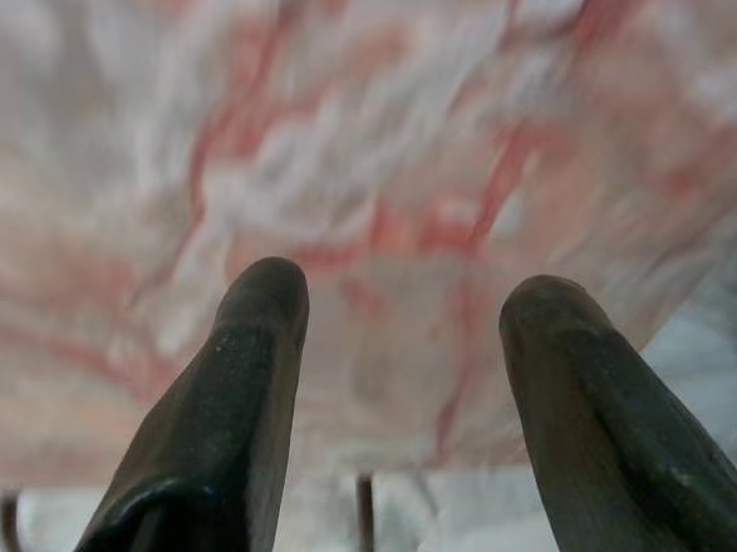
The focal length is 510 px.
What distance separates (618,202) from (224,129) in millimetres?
199

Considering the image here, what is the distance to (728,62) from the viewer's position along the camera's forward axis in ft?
0.680

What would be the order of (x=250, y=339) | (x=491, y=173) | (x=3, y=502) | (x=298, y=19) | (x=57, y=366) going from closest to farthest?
(x=250, y=339) → (x=298, y=19) → (x=491, y=173) → (x=57, y=366) → (x=3, y=502)

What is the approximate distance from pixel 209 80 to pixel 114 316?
0.177 meters

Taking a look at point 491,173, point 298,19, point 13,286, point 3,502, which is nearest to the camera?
point 298,19

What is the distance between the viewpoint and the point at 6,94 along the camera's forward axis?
19.7 centimetres

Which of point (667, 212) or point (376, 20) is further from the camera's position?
point (667, 212)

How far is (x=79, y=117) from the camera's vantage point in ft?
0.678

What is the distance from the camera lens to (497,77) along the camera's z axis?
0.676 feet

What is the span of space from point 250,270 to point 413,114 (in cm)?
14.1

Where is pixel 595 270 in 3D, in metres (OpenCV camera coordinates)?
(0.138, -0.003, 0.306)

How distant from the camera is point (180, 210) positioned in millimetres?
248

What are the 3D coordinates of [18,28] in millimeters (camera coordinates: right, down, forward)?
(-123, -87, 179)

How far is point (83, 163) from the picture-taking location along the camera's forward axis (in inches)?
8.82

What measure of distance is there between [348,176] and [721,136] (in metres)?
0.176

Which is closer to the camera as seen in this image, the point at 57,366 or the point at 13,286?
the point at 13,286

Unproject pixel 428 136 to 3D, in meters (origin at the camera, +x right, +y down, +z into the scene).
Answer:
(0.027, -0.062, 0.225)

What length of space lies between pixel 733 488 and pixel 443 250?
0.757ft

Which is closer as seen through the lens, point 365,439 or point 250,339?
point 250,339

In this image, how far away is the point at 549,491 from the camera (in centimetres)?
8.2

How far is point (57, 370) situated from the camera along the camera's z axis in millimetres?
351

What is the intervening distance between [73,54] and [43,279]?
0.468 feet

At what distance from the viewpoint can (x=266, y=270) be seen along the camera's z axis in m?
0.097
